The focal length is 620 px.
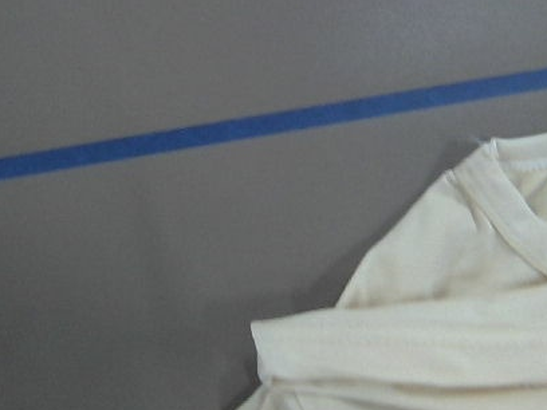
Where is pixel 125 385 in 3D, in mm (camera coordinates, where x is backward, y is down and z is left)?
(-253, 72, 59)

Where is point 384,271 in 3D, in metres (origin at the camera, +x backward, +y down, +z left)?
(-0.267, 0.028, -0.046)

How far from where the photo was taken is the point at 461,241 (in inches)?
10.61

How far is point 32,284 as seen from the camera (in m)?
0.255

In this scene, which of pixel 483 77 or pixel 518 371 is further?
pixel 483 77

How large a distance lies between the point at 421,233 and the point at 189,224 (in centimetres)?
9.9

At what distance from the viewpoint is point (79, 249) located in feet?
0.850

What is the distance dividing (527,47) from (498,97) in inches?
1.17

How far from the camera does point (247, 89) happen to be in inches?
10.89

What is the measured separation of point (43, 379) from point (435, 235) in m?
0.171

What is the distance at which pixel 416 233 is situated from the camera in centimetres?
27.0

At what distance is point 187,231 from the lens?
26.4 cm

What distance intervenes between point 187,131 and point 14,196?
78 mm

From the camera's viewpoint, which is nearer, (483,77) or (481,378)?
(481,378)

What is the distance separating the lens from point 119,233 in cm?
26.1

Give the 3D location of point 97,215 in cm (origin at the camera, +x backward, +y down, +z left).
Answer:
(-26.2, 0.4, 7.4)

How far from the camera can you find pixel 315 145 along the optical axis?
0.903ft

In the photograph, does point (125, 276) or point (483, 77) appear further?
point (483, 77)

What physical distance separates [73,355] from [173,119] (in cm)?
10.6

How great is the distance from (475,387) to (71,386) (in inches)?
6.34

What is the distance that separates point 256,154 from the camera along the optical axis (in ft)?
0.894
